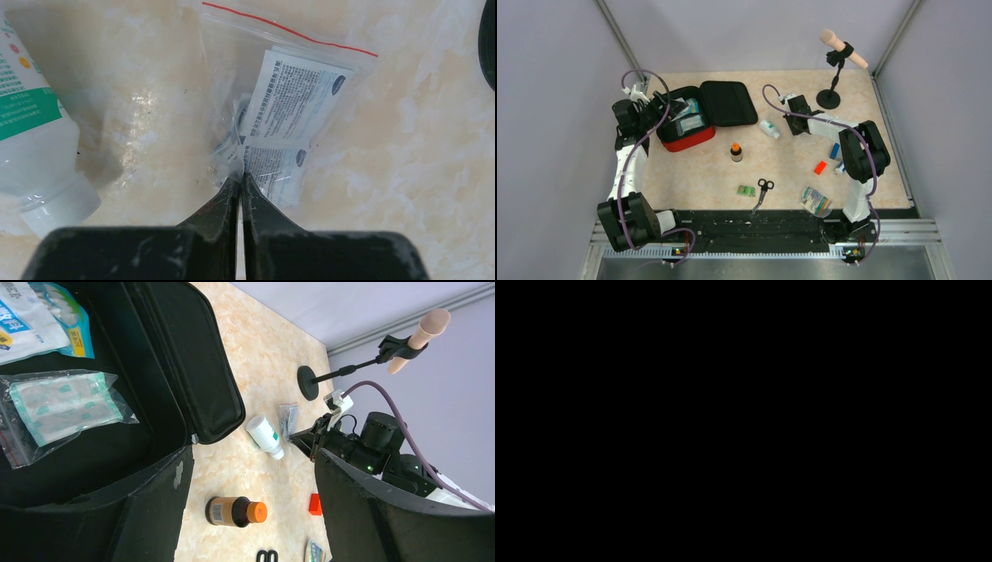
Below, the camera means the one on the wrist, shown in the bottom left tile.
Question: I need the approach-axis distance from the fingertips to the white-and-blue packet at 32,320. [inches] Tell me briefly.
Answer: About 5.7 inches, forward only.

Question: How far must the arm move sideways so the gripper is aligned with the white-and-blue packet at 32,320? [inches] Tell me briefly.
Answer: Close to 8.2 inches left.

